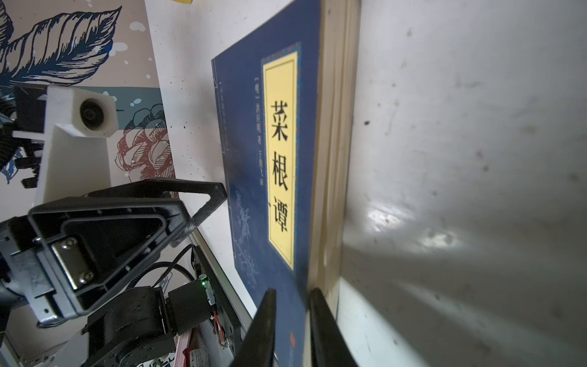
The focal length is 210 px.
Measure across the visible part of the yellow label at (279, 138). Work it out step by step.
Actual size ≈ 8.8 cm
Endpoints: (279, 252), (280, 57)
Size in the image = √((280 - 279)² + (252 - 57)²) = 195 px
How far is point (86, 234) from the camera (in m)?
0.128
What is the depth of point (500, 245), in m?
0.053
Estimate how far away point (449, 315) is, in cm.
6.6
